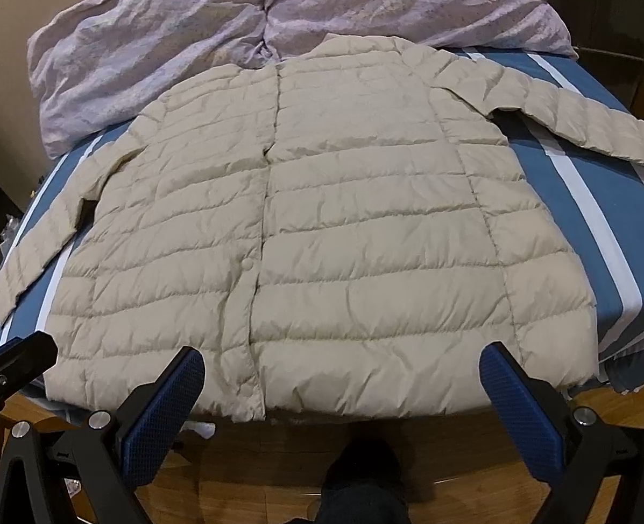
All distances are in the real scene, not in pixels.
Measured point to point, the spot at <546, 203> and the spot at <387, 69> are 30.1cm apart.
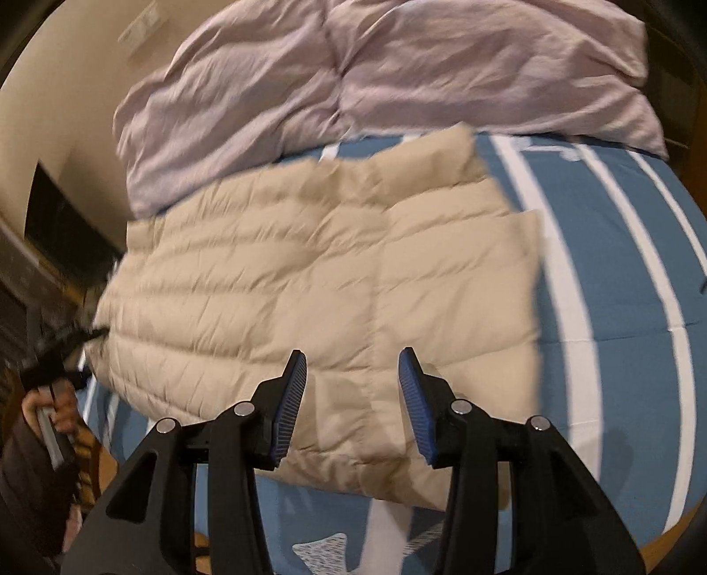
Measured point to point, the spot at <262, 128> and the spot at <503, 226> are 41.2cm apart.
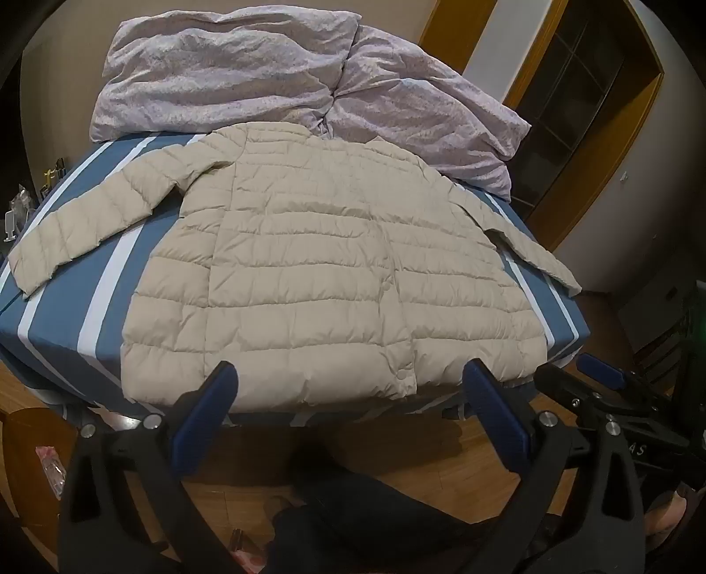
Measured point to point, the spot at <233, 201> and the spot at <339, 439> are 86.3cm apart.
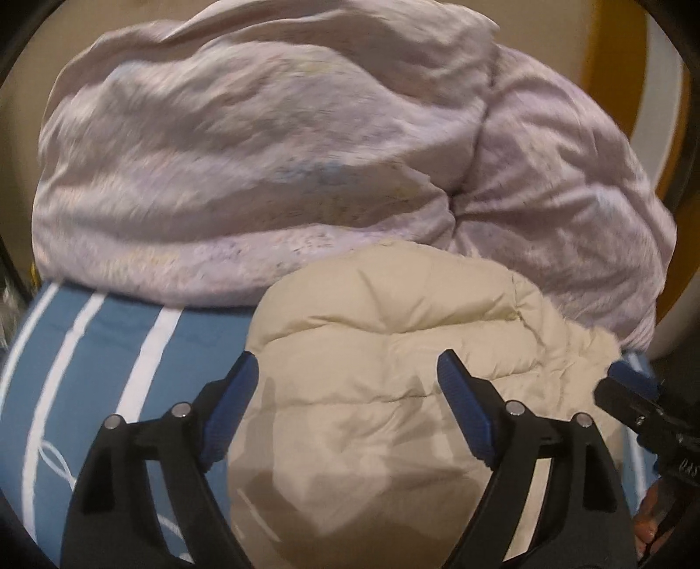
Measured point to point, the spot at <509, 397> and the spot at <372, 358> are 9.5cm apart.
